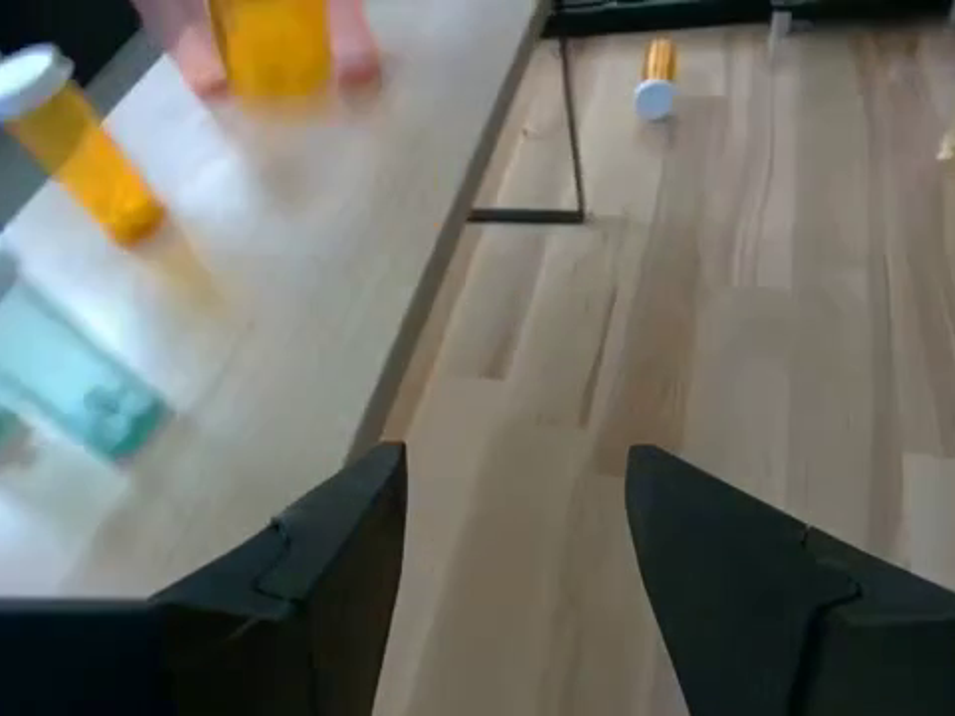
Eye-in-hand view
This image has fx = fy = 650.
Horizontal alignment with the yellow-orange medicine bottle at pixel (24, 96) requires moving which way, left or right? Use a full sentence. -> With the gripper as reference, the yellow-orange medicine bottle at pixel (24, 96) sits to the left.
If the end effector travels 0.095 meters straight along where it's pointed, does it stop short of the pink bottle at pixel (357, 56)? -> Yes
Which way must you shift to be aligned with the pink bottle at pixel (357, 56): left or right? Use a full sentence. -> With respect to the fingers, the pink bottle at pixel (357, 56) is located on the left.
Along the direction of approach, how far does the yellow-orange medicine bottle at pixel (24, 96) lie ahead of the tips? Use a full sentence. -> Along where the gripper points, the separation between its tips and the yellow-orange medicine bottle at pixel (24, 96) is 0.110 meters.
